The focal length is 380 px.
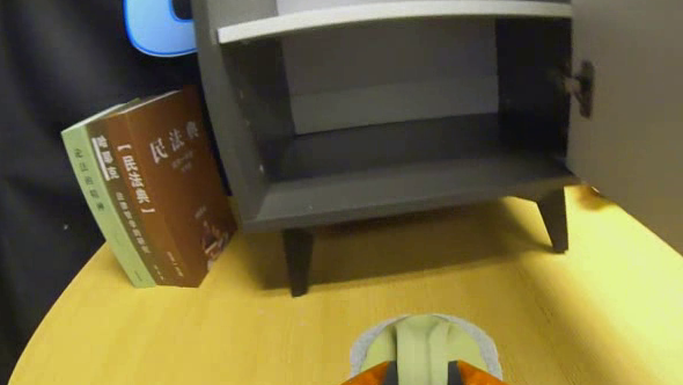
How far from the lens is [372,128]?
588 millimetres

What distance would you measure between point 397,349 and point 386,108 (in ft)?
1.686

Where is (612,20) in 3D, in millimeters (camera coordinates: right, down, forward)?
(210, -163, 209)

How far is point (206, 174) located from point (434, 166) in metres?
0.350

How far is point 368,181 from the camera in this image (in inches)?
15.78

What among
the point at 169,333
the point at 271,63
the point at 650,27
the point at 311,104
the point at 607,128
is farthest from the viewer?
the point at 311,104

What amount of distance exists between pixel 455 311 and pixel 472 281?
56mm

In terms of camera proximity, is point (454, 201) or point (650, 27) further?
point (454, 201)

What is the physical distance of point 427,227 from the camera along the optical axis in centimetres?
52.6

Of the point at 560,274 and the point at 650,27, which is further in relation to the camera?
the point at 560,274

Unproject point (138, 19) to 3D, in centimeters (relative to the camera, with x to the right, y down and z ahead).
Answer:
(-45.9, -40.2, 62.4)

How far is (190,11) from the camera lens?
2.098ft

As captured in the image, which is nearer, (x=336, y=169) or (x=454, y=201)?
(x=454, y=201)

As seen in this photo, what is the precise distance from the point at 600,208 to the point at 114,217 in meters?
0.718

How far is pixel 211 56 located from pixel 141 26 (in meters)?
0.532

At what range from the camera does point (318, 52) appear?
55.9 cm

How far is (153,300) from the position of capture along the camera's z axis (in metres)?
0.477

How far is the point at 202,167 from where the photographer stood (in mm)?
545

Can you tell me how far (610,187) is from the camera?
26.6 centimetres

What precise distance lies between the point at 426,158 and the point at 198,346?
379 mm

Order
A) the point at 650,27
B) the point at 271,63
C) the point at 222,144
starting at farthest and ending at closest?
the point at 271,63
the point at 222,144
the point at 650,27

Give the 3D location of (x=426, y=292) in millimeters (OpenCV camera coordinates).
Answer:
(94, 131, 402)

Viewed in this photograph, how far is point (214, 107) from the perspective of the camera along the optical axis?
321mm
